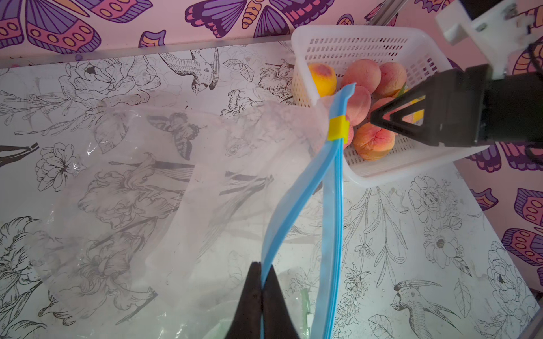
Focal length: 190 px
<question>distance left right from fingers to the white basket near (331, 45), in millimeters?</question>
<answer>123 millimeters right.</answer>
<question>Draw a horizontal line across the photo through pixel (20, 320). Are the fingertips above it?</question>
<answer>Yes.</answer>
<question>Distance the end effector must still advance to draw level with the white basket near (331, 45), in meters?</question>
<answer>0.332 meters.</answer>
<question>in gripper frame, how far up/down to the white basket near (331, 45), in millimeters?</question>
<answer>115 millimeters up.</answer>
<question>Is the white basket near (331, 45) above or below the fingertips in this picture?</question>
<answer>Above.</answer>
